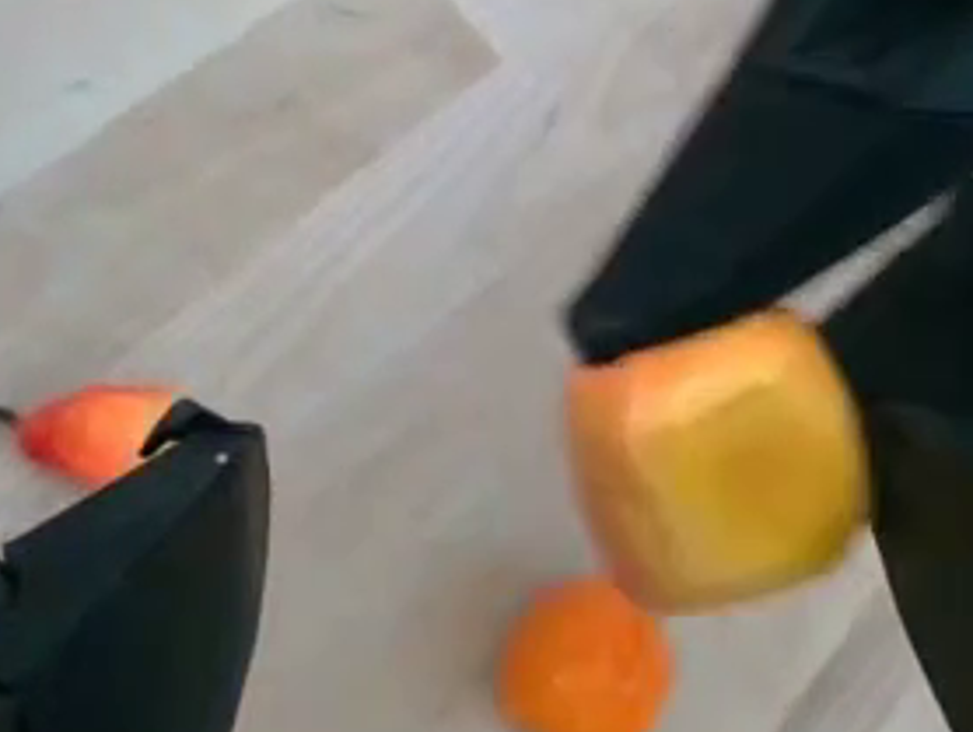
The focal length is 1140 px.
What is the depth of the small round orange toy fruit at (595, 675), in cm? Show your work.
Real size ≈ 3.9 cm
Edge pixels: (517, 623), (657, 716)
Apparent size = sqrt((657 - 517)^2 + (716 - 623)^2) = 168 px
Depth = focal length * real size / apparent size = 1140 * 3.9 / 168 = 26.5 cm
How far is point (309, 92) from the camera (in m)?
0.31
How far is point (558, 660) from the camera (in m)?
0.26
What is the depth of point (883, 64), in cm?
11.2
